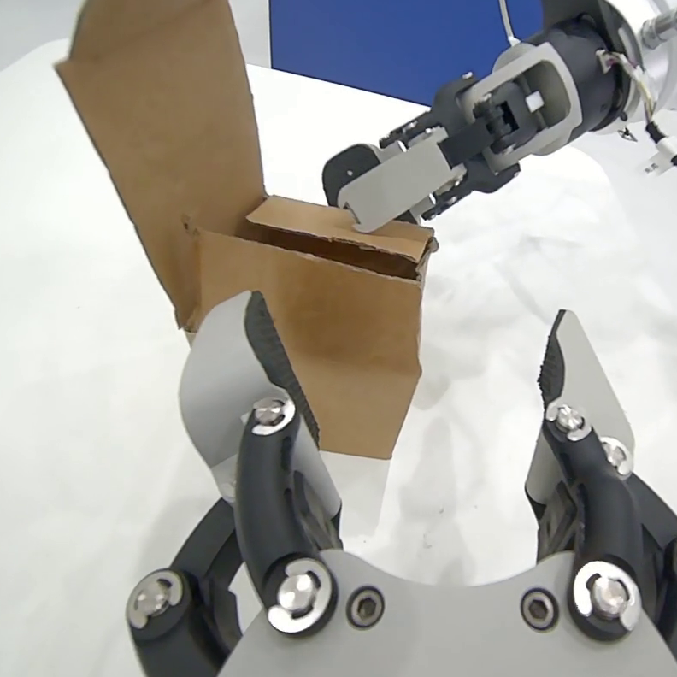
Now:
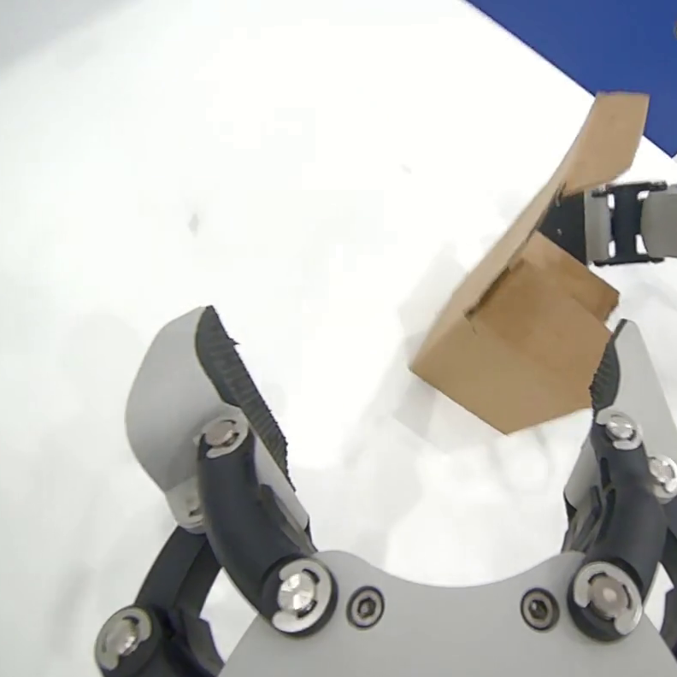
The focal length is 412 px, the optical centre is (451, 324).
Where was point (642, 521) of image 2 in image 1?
on the gripper
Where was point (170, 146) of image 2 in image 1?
out of view
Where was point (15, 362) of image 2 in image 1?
out of view
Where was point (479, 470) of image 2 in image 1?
hidden
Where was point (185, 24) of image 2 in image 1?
out of view
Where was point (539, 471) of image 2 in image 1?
hidden
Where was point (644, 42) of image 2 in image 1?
[472, 43]
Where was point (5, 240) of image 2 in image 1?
out of view
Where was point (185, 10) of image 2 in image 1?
out of view
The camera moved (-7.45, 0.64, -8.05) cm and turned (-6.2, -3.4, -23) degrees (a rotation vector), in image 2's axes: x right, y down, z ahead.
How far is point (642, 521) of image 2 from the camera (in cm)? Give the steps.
In image 1: it moves with the camera, so can't triangulate
Estimated depth ≈ 7.5 cm
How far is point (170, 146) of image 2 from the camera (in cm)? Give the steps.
In image 1: out of view, so can't triangulate
Estimated depth ≈ 24.8 cm
